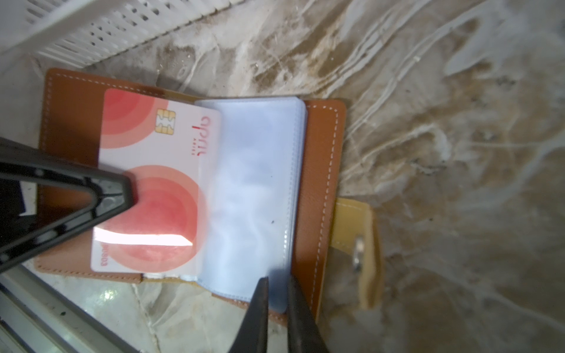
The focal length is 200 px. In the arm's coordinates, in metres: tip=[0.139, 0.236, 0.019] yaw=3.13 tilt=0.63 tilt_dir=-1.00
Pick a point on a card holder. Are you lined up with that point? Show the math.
Card holder: pixel (318, 183)
Spot straight below the gripper: (275, 288)
Gap right in the picture ≈ 0.020 m
Gap up in the picture ≈ 0.047 m
Picture right, in the arm's axes = (cos(yaw), sin(yaw)) = (cos(3.13), sin(3.13)) = (-1.000, 0.012)
Picture up, in the arm's axes = (-sin(yaw), cos(yaw)) = (-0.012, -1.000)
Move = gap right * picture right + gap up * picture up = 0.020 * (-1.000, 0.012) + 0.047 * (-0.012, -1.000) = (-0.021, -0.047) m
New position = tip + move = (0.139, 0.236) + (-0.021, -0.047) = (0.118, 0.189) m
Distance to move = sqrt((-0.021)^2 + (-0.047)^2) = 0.051 m
Lined up (within 0.02 m)? 0.051 >= 0.02, so no
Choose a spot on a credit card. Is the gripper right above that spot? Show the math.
Credit card: pixel (159, 196)
Spot straight below the gripper: (275, 288)
Gap right in the picture ≈ -0.056 m
Gap up in the picture ≈ 0.041 m
Picture right, in the arm's axes = (cos(yaw), sin(yaw)) = (cos(3.13), sin(3.13)) = (-1.000, 0.012)
Picture up, in the arm's axes = (-sin(yaw), cos(yaw)) = (-0.012, -1.000)
Move = gap right * picture right + gap up * picture up = -0.056 * (-1.000, 0.012) + 0.041 * (-0.012, -1.000) = (0.056, -0.042) m
New position = tip + move = (0.139, 0.236) + (0.056, -0.042) = (0.195, 0.194) m
Distance to move = sqrt(0.056^2 + (-0.042)^2) = 0.070 m
Lined up (within 0.02 m)? 0.070 >= 0.02, so no
